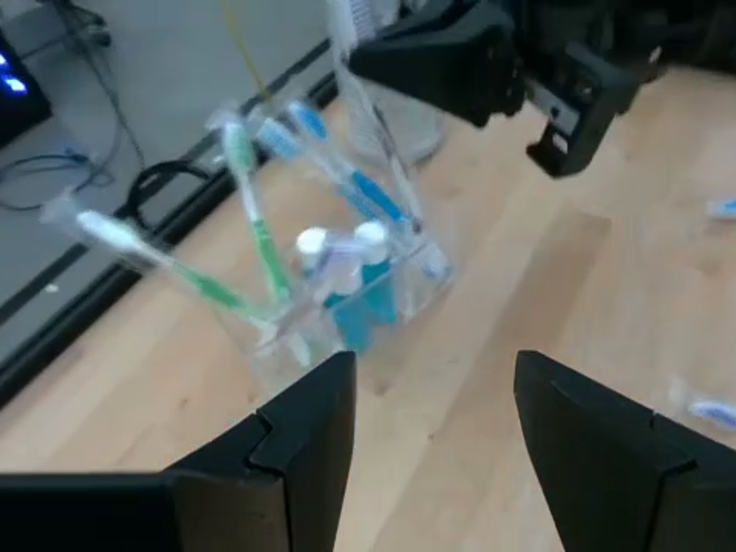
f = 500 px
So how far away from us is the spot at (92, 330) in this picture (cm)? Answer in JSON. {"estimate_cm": 42.9}
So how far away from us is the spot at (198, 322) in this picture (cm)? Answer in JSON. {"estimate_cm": 42.3}
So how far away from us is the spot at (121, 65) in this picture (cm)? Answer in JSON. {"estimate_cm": 244.0}
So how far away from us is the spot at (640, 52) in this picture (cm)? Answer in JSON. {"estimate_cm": 28.9}
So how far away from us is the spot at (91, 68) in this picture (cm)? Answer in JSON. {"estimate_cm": 244.5}
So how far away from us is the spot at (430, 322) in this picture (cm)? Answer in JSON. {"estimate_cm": 39.9}
